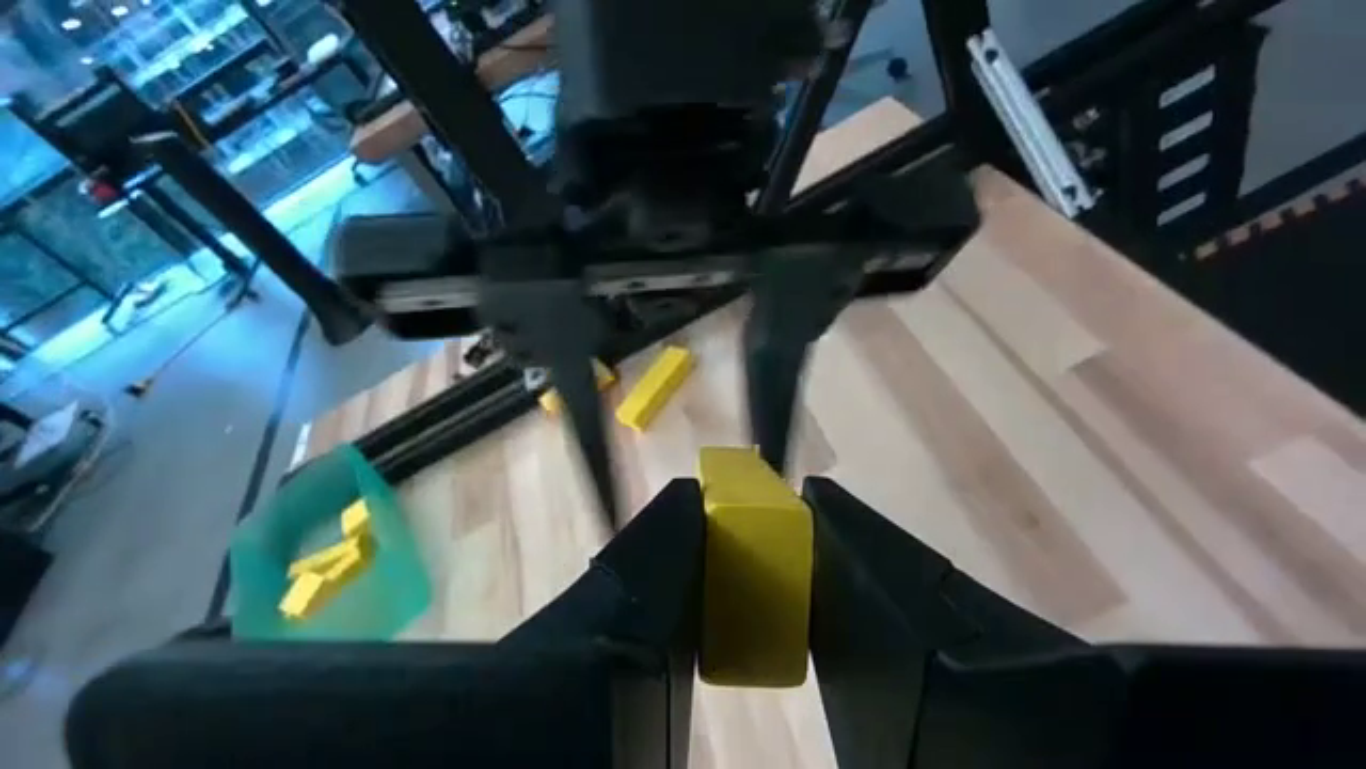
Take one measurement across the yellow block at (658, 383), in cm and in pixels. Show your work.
Actual size ≈ 8.0 cm
Opposite edges: (627, 424), (684, 350)
Size in pixels = sqrt((684 - 627)^2 + (424 - 350)^2) = 93 px
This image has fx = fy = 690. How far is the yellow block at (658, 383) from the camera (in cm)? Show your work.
Depth = focal length * actual size / size in pixels = 690 * 8.0 / 93 = 59.4 cm
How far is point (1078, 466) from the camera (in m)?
0.379
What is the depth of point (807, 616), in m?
0.093
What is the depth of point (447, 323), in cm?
22.9
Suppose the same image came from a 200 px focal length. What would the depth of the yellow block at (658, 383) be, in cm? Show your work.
Depth = focal length * actual size / size in pixels = 200 * 8.0 / 93 = 17.2 cm
